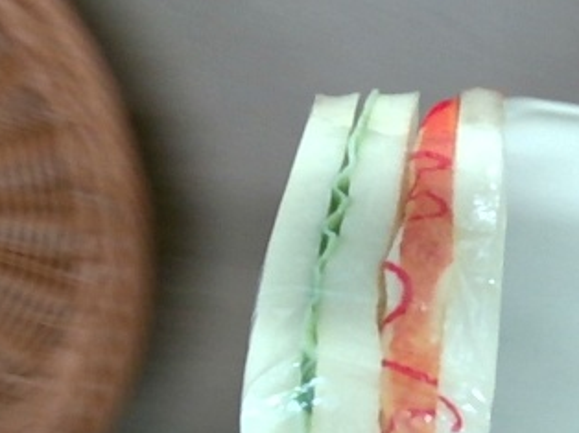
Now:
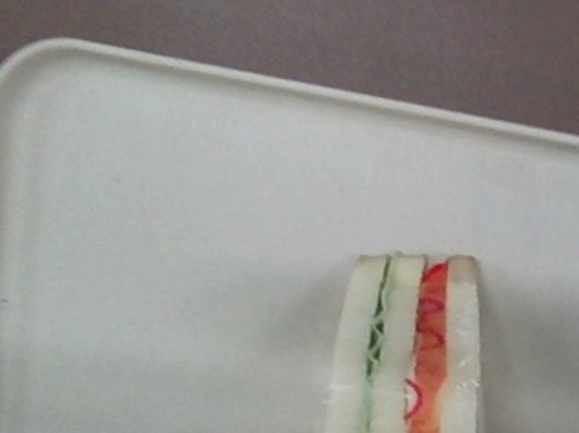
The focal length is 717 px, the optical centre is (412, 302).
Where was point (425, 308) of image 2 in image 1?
moved
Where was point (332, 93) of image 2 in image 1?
out of view
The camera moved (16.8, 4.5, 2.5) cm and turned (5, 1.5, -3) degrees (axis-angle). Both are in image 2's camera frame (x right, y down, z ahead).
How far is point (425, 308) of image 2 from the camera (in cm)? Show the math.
Same point in image 1: it moved, so can't triangulate
Depth by eye ≈ 24.9 cm
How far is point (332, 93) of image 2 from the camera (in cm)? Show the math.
Same point in image 1: out of view, so can't triangulate
Depth by eye ≈ 26.5 cm
